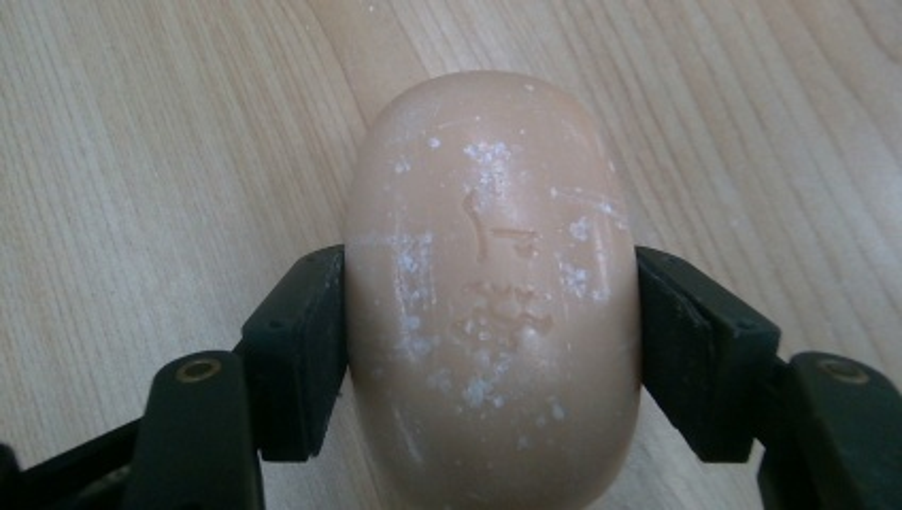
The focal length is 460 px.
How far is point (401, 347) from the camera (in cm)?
7.5
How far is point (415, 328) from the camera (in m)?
0.075
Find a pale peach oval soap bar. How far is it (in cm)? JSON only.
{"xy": [492, 287], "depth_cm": 7.4}
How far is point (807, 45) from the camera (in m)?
0.126
